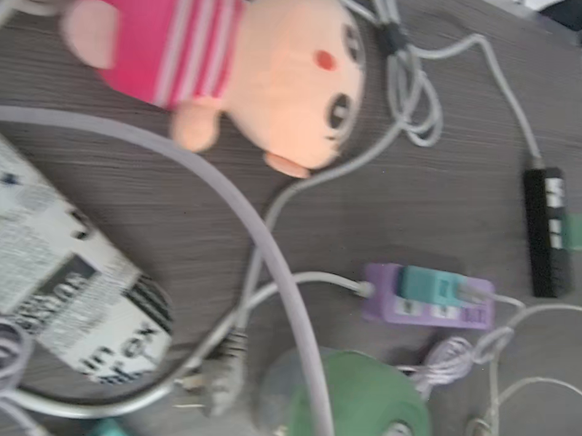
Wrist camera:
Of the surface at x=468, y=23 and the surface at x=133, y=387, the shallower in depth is the surface at x=133, y=387.
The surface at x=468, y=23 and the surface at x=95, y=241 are 46.2 cm apart.
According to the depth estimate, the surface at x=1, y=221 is 20.9 cm from the camera.
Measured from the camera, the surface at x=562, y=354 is 53.3 cm away.
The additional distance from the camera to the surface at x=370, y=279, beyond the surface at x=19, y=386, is 12.3 cm.
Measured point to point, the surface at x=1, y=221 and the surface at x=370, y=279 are 26.3 cm apart.
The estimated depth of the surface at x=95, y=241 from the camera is 22.8 cm.
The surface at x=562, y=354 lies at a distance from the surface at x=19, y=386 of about 61.0 cm.
